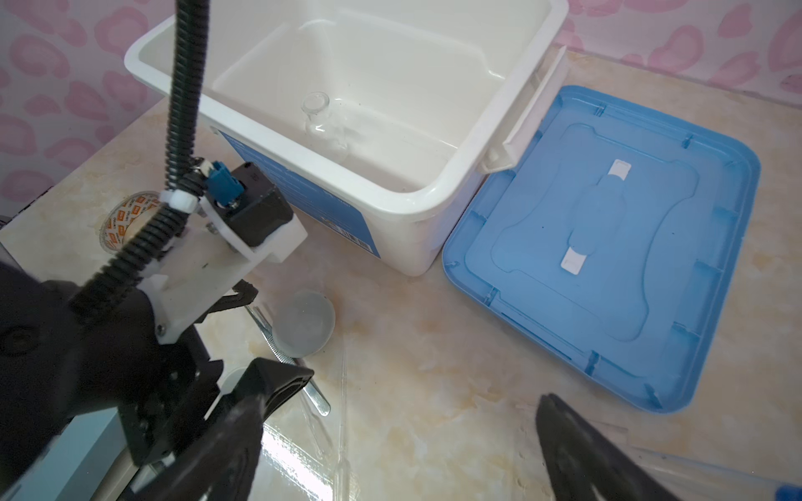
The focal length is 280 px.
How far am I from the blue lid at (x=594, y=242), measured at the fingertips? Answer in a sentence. The distance from the fingertips to the blue lid at (x=594, y=242) is 31.0cm.
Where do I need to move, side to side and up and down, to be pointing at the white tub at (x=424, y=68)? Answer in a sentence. The planar move that aligns the end effector with the white tub at (x=424, y=68) is 3.5cm right and 11.9cm up.
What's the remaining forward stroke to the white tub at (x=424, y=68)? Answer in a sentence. Depth-wise, along the approach, the white tub at (x=424, y=68) lies in front of the fingers by 32.7cm.
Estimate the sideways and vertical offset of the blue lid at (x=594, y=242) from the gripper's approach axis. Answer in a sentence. Aligning the claw with the blue lid at (x=594, y=242) in the gripper frame takes 21.9cm right and 4.3cm down.
